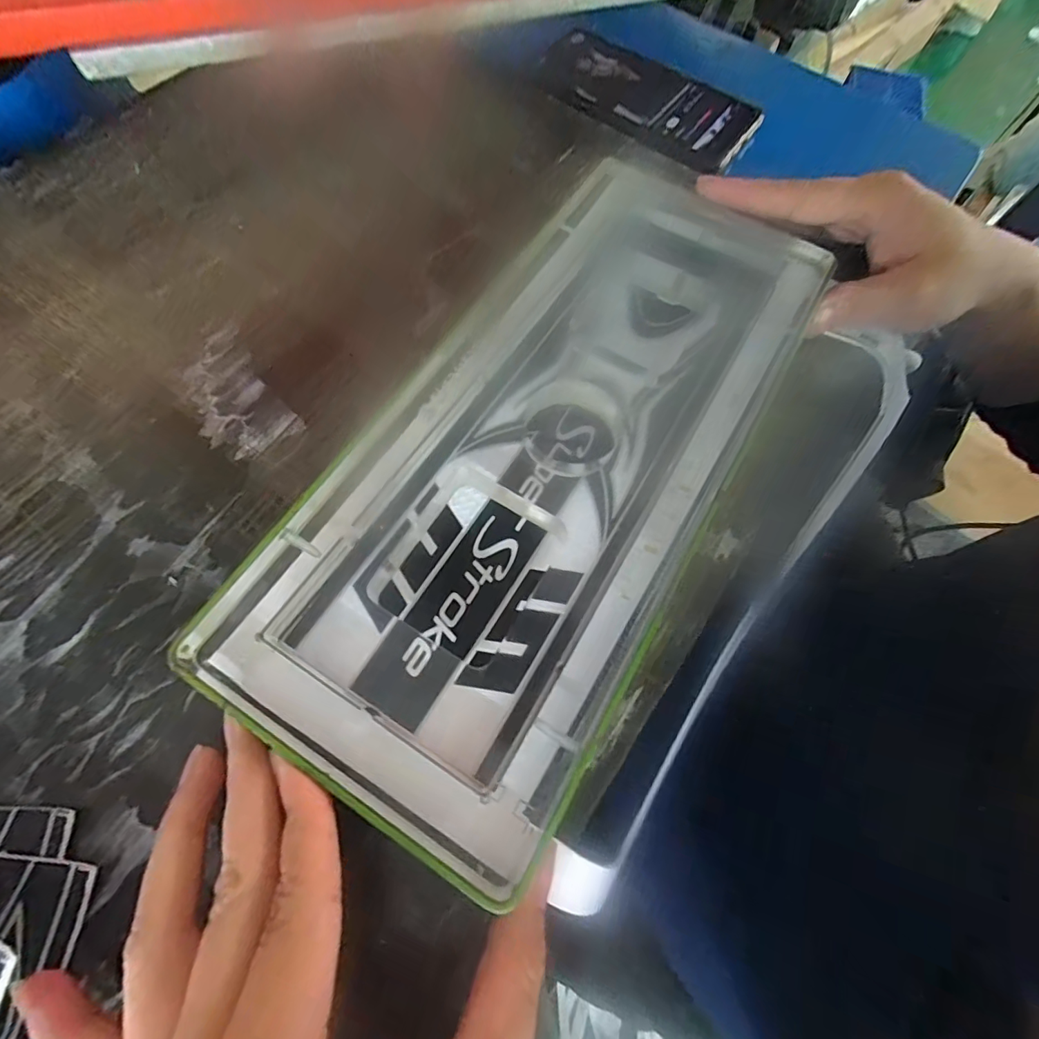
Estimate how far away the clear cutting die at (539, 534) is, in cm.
20.0
